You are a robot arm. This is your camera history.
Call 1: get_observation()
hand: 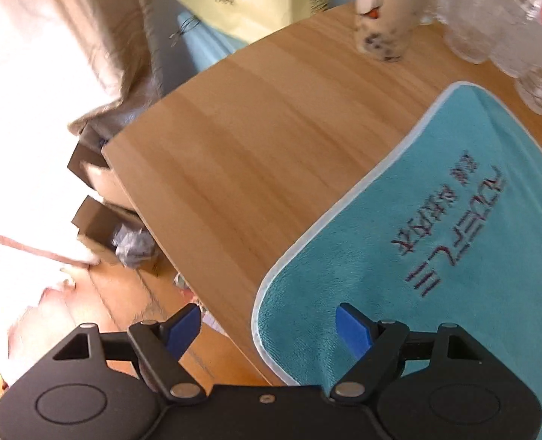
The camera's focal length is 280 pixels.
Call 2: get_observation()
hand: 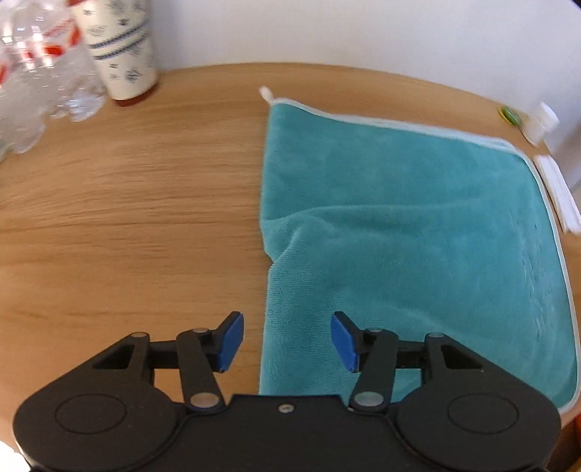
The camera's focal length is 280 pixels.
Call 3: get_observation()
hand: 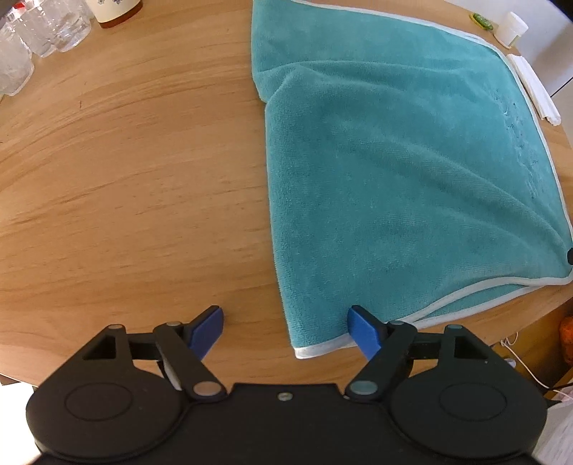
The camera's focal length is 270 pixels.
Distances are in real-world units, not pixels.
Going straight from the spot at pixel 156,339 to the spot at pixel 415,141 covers 19 centimeters.
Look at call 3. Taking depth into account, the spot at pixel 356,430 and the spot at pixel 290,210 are 12 centimeters apart.
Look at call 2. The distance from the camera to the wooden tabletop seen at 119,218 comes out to 25 centimeters.
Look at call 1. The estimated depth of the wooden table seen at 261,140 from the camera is 22 centimeters.
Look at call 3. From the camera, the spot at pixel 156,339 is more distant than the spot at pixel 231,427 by 4 centimeters.
